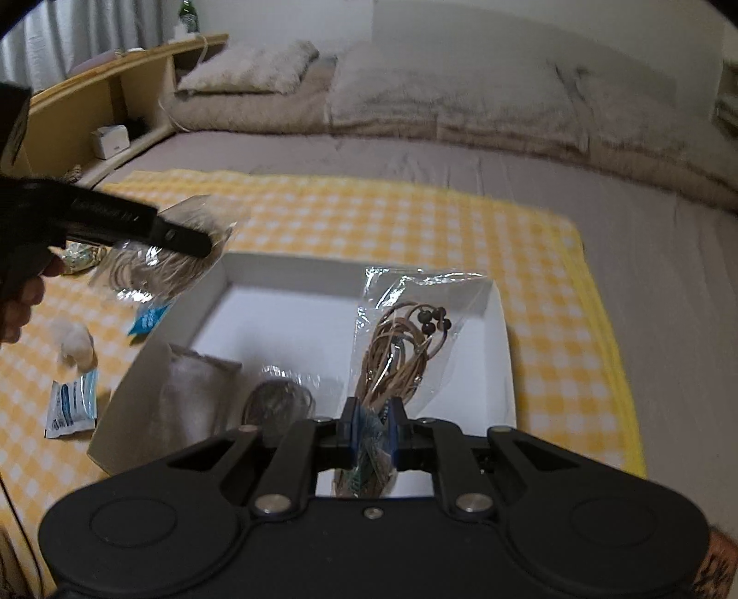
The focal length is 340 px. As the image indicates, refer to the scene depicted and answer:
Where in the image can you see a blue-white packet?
(74, 407)

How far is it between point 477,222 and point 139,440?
52.5cm

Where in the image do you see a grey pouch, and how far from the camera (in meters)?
(193, 392), 0.264 meters

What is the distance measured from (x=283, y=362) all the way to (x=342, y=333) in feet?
0.221

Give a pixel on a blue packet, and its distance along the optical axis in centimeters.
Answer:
[150,317], 33.6 centimeters

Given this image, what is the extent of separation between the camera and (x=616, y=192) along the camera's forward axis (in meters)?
0.648

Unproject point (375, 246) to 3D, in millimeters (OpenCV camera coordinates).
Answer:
(-3, -98, 454)

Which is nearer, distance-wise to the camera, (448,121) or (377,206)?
(377,206)

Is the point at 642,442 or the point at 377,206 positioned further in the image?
the point at 377,206

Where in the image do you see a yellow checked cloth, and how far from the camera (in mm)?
[415, 216], 508 mm

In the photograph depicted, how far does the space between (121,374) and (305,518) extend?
36.6 cm

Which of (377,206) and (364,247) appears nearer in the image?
(364,247)

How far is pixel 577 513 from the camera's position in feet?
0.153

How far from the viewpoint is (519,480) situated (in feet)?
0.203

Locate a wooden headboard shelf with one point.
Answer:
(115, 87)

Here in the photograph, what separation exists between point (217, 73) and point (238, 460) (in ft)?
3.583

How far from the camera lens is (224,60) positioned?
0.735 metres

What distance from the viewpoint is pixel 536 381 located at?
313 millimetres

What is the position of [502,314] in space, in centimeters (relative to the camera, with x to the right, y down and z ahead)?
(11.5, -0.5, 30.2)

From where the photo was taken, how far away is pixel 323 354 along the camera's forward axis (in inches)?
12.91

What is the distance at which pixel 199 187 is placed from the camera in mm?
582

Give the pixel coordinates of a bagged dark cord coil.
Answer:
[281, 401]

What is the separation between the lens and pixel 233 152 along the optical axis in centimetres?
71.3
